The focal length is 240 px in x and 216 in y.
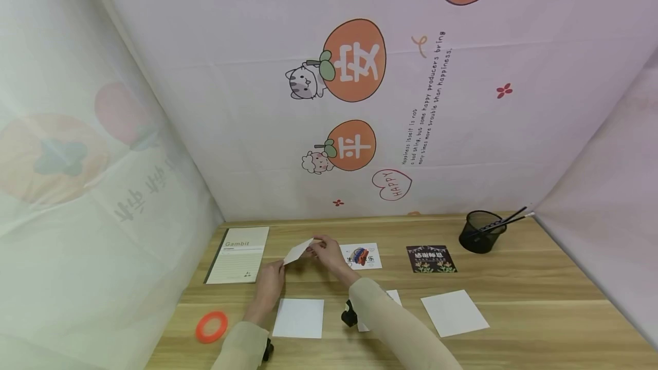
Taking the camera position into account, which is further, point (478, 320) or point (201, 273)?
point (201, 273)

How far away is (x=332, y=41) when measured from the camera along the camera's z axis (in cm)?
45.4

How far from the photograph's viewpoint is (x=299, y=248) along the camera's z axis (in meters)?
0.657

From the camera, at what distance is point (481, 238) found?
0.688 metres

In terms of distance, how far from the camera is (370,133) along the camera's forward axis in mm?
594

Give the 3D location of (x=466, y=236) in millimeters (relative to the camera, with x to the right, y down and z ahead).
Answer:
(410, 165, 700)

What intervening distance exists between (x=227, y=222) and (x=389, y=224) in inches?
21.49

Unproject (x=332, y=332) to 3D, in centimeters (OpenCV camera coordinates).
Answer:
(2.2, 36.0, 53.5)

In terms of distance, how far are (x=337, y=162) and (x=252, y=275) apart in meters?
0.412

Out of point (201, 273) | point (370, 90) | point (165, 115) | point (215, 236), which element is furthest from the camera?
point (215, 236)

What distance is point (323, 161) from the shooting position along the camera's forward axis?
65.3 cm

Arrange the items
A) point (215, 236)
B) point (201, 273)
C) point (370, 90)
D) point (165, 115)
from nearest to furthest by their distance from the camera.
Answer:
point (370, 90)
point (165, 115)
point (201, 273)
point (215, 236)

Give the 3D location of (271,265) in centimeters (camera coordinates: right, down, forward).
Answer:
(-12.2, 21.5, 58.6)

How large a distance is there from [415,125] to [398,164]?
126 mm

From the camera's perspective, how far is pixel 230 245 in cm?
76.2

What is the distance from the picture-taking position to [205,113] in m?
0.562

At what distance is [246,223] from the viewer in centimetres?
85.4

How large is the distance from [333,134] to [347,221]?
369 mm

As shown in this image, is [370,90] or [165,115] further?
[165,115]

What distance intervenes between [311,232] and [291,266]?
0.530ft

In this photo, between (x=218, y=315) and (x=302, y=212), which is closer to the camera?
(x=218, y=315)

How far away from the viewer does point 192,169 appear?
26.63 inches

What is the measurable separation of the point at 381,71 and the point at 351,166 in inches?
10.42
